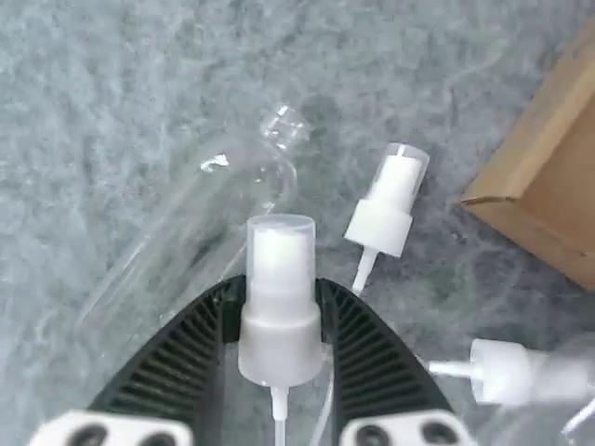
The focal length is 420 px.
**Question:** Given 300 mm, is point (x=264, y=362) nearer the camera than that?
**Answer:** yes

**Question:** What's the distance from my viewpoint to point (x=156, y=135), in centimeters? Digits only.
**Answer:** 20.1

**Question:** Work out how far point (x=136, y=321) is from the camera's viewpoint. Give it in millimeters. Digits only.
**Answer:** 199

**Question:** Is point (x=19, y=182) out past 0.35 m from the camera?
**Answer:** no

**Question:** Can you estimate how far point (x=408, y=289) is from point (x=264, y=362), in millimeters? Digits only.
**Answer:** 92

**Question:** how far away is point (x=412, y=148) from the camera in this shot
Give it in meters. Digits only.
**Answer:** 0.188

